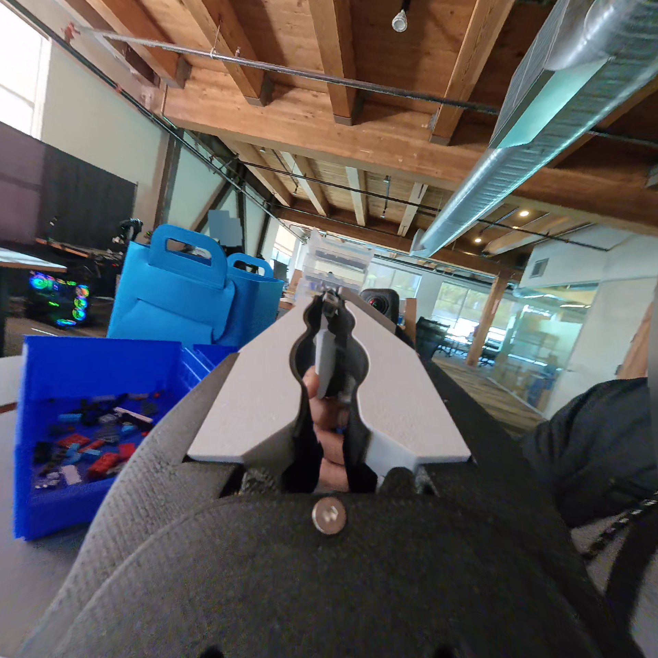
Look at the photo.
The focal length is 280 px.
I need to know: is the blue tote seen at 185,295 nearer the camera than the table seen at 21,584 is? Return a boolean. false
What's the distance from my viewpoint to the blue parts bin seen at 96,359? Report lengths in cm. 45.8 cm
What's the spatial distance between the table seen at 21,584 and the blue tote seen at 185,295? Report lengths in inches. 19.0 in
